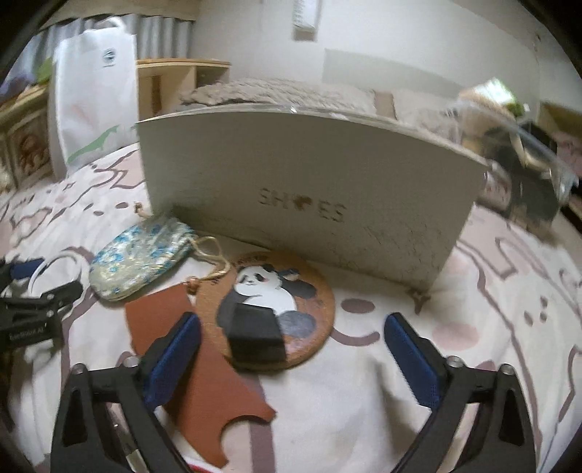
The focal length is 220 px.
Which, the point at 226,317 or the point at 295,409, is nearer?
the point at 295,409

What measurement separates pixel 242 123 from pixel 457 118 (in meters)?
0.50

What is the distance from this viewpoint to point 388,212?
13.8 centimetres

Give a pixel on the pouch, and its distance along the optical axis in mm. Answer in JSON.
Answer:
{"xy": [142, 254], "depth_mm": 171}

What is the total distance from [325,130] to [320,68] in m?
1.19

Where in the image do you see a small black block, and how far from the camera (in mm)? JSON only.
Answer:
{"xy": [254, 338], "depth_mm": 101}

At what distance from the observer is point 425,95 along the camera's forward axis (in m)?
0.72

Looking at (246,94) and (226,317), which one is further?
(246,94)

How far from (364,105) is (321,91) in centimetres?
18.6

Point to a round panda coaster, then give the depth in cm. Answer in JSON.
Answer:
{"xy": [312, 287], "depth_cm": 15.7}

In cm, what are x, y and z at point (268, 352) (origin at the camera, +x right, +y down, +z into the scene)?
(-1.3, 5.2, 10.5)

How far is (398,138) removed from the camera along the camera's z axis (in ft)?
0.36

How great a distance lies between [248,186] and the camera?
162mm

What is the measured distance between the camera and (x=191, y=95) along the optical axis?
0.76m

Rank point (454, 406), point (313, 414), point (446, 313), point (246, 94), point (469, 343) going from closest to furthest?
point (454, 406) → point (313, 414) → point (469, 343) → point (446, 313) → point (246, 94)

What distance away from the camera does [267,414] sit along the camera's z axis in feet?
0.28

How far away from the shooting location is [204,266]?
0.554 ft

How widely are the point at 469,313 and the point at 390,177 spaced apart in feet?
0.45

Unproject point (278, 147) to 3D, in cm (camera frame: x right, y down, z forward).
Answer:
(-1.0, -6.7, 13.7)

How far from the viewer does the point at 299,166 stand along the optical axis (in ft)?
0.46
